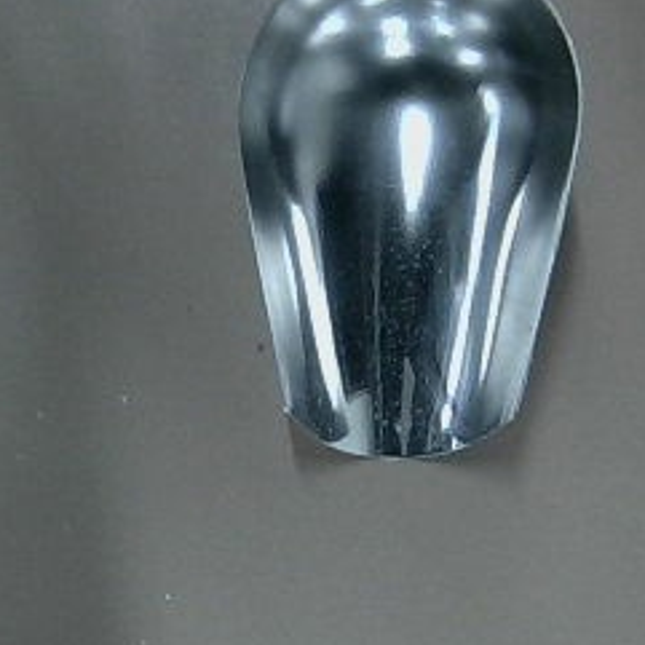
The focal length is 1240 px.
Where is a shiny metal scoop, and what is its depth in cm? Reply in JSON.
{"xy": [413, 234], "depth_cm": 35.7}
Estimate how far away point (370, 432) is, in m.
0.37
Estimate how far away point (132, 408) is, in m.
0.39
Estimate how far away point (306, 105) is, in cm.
35.4
